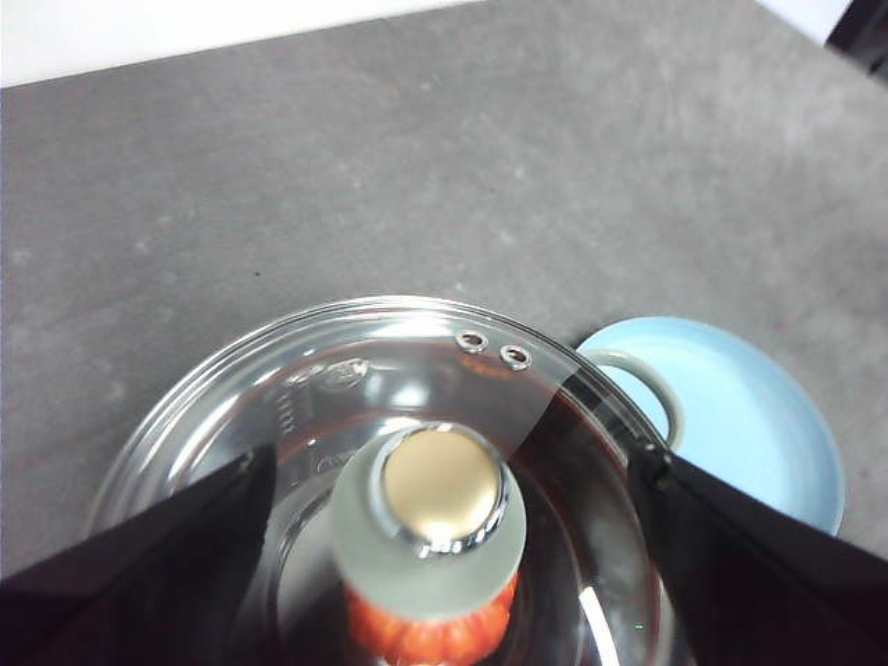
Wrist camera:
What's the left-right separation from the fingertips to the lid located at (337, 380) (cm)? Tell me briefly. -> It comes to 5.8 centimetres to the left.
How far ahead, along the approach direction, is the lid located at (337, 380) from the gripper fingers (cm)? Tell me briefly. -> That'd be 17.2 centimetres.
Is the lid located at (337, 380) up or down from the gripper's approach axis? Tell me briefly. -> It's down.
